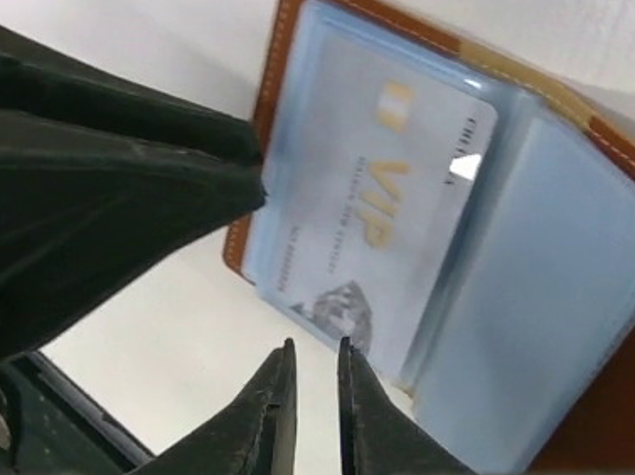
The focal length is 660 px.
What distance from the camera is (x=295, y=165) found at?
0.203m

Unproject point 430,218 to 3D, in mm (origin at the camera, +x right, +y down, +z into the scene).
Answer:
(30, -5, 175)

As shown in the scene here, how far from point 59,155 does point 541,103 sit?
0.349 feet

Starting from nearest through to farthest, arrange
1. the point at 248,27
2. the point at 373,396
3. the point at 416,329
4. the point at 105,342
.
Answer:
the point at 373,396 → the point at 416,329 → the point at 248,27 → the point at 105,342

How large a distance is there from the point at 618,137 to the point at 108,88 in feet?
0.390

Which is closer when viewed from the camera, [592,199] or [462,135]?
[592,199]

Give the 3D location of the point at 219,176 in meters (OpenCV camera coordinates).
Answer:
(-0.024, -0.015, 0.166)

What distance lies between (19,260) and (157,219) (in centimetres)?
3.3

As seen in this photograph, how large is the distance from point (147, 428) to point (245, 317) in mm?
110

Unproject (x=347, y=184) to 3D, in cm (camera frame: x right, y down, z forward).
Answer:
(0.9, -1.5, 19.1)

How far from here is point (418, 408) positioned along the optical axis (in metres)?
0.193

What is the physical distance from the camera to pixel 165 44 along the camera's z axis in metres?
0.238

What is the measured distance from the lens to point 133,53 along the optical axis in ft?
0.822

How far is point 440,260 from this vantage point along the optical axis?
6.94 inches

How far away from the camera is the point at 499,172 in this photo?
159 millimetres

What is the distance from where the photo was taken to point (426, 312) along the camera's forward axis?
0.605 feet

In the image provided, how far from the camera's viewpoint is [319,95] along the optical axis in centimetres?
19.0

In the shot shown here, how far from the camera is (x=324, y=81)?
0.187 meters

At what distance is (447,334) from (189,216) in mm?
76

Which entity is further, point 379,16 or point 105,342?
point 105,342

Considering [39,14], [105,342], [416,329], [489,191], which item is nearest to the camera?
[489,191]

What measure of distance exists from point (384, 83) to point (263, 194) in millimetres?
43

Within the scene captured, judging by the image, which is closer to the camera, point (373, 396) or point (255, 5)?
point (373, 396)
